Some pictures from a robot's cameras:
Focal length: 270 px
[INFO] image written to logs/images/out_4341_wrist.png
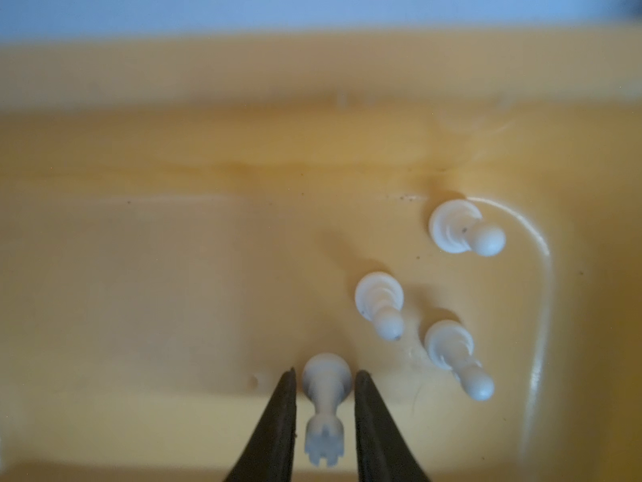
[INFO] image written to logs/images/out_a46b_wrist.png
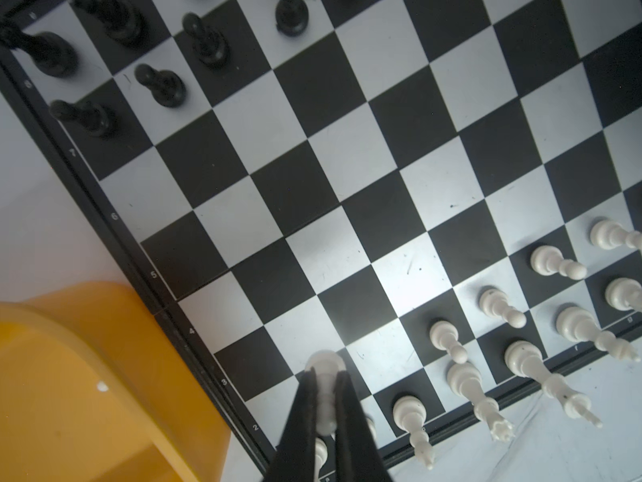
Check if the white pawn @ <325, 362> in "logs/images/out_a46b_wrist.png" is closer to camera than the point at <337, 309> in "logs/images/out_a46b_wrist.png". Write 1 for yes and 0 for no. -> 1
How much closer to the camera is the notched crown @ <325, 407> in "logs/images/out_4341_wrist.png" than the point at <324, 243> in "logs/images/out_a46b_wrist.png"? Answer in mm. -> 64 mm
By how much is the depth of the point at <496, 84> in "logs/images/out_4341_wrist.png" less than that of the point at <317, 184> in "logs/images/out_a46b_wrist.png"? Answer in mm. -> 67 mm
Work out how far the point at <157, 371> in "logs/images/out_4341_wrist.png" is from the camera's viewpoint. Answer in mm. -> Roughly 105 mm
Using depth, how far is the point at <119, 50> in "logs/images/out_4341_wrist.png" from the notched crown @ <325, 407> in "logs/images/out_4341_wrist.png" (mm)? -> Roughly 123 mm
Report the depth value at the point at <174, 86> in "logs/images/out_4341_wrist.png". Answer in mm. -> Roughly 85 mm
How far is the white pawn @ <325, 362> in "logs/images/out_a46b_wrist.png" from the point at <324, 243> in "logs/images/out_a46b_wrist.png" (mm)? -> Roughly 67 mm
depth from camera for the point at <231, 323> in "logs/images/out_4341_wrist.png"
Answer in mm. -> Roughly 99 mm
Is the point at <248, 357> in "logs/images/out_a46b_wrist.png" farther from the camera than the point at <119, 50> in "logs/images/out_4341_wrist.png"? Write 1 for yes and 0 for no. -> 1
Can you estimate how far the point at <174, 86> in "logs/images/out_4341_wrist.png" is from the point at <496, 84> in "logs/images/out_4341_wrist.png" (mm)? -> Roughly 99 mm
